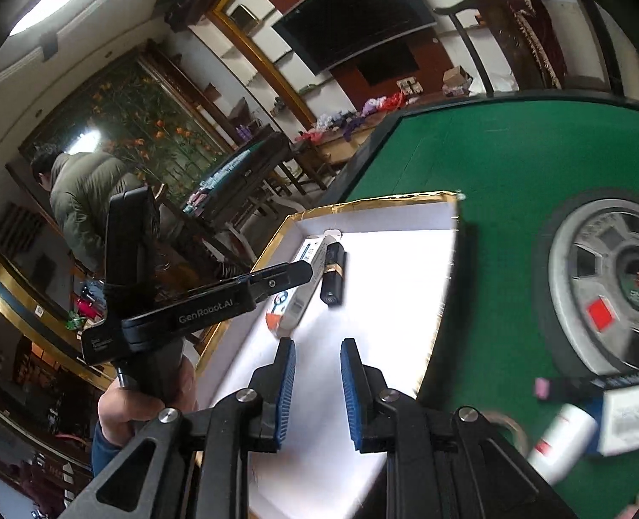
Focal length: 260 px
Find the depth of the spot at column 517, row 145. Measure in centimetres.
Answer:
approx. 25.0 centimetres
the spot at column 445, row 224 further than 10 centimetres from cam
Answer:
yes
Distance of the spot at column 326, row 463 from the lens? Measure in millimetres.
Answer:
approx. 154 millimetres
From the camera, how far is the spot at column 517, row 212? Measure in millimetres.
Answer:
approx. 197 millimetres
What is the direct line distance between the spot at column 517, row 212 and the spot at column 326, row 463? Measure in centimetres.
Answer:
approx. 27.5 centimetres
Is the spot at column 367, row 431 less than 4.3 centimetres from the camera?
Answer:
no
